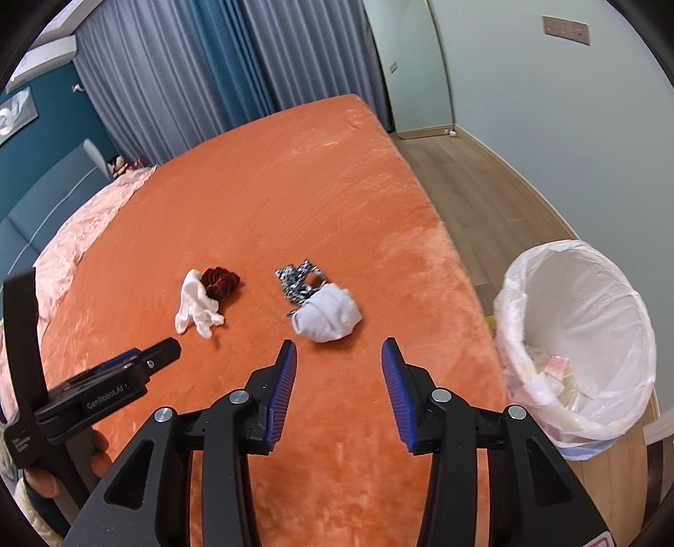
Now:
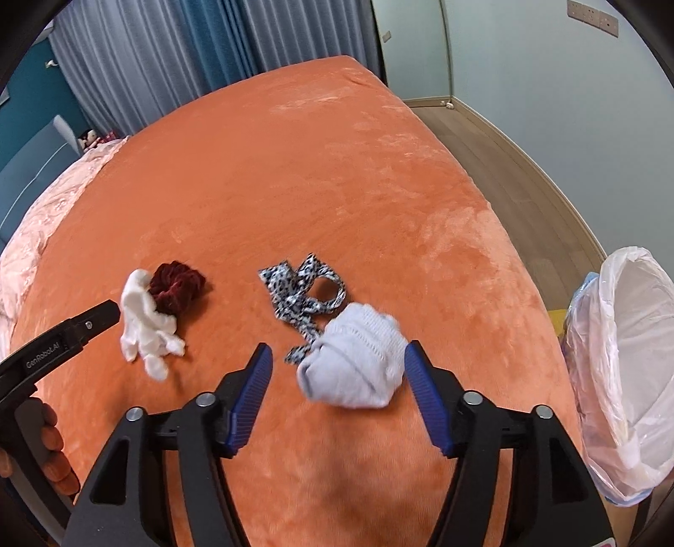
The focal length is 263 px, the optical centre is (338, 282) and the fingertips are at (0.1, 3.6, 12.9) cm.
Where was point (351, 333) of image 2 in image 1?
[320, 295]
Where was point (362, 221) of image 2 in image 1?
[342, 240]
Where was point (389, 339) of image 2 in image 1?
[342, 299]
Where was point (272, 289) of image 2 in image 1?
[283, 280]
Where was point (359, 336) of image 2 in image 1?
[325, 297]
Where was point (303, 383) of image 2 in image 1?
[295, 325]
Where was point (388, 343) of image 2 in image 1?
[341, 301]
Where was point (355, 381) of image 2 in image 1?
[322, 321]
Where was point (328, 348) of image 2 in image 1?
[308, 303]
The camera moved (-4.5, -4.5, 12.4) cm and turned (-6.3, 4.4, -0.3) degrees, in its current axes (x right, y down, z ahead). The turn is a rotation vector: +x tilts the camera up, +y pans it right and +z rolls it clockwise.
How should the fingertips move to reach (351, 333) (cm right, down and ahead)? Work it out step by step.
In image 1: (320, 295)
Lens distortion: small
Without the rotation = (320, 295) rotated by (6.3, -4.4, 0.3) degrees = (300, 266)
Parallax in y = 266 − 333 = -67 px
Pixels from centre = 266 − 282 = -16 px
Depth = (focal length × move down − pixels from centre × move ahead) / parallax = (263 × (-4.5) − (-16) × 12.4) / (-67) = (-1183.5 − (-198.4)) / (-67) = -985.1 / (-67) = 14.7 cm
Right of the camera = (x − centre x) × depth / focal length = (351 − 338) × 14.7 / 263 = 0.7 cm
Down from the camera = (y − centre y) × depth / focal length = (333 − 282) × 14.7 / 263 = 2.9 cm
Offset = (right, down, depth) − fingertips = (0.7, 2.9, 14.7) − (0.1, 3.6, 12.9) = (0.6, -0.7, 1.8) cm
If I closed now, would that point be between the fingertips? no
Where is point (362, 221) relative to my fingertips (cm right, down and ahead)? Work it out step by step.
In image 1: (342, 240)
Lens distortion: small
Without the rotation = (342, 240) rotated by (6.3, -4.4, 0.3) degrees = (322, 210)
Parallax in x = 322 − 362 = -40 px
Pixels from centre = 322 − 338 = -16 px
Depth = (focal length × move right − pixels from centre × move ahead) / parallax = (263 × (-4.5) − (-16) × 12.4) / (-40) = (-1183.5 − (-198.4)) / (-40) = -985.1 / (-40) = 24.6 cm
Right of the camera ≈ 2.4 cm
Down from the camera ≈ -5.9 cm
Offset = (right, down, depth) − fingertips = (2.4, -5.9, 24.6) − (0.1, 3.6, 12.9) = (2.3, -9.5, 11.7) cm
If I closed now, would that point be between the fingertips? no
